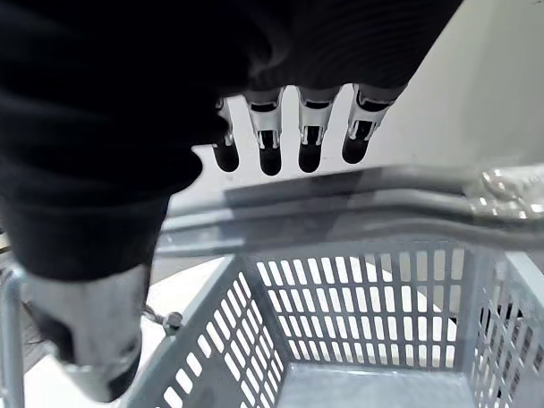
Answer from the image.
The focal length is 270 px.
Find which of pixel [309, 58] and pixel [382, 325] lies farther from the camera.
Pixel [382, 325].

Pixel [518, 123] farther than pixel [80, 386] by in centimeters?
41.6 centimeters.

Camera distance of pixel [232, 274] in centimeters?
28.4 centimeters.

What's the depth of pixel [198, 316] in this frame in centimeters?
23.2 centimeters.

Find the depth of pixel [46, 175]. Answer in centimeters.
5.4 centimeters.

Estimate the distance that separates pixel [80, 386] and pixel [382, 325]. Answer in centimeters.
29.6 centimeters.

